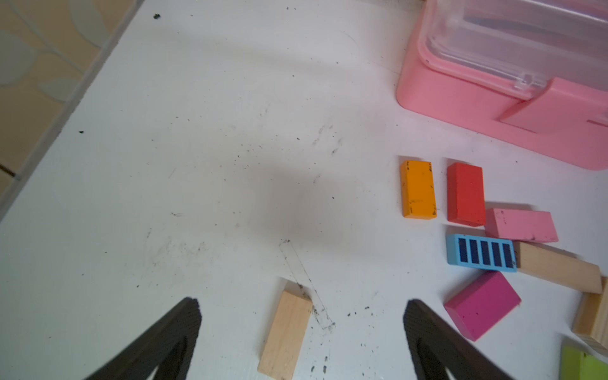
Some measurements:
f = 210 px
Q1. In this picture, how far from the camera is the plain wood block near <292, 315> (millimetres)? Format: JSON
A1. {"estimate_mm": 182}

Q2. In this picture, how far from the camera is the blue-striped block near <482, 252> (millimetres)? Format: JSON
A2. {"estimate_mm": 201}

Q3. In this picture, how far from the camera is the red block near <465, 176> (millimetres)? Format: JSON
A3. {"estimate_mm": 224}

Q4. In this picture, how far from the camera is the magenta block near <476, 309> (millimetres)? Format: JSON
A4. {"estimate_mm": 186}

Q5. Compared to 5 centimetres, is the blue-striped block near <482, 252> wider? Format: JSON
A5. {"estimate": false}

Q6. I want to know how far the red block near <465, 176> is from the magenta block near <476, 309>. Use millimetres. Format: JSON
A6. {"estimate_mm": 120}

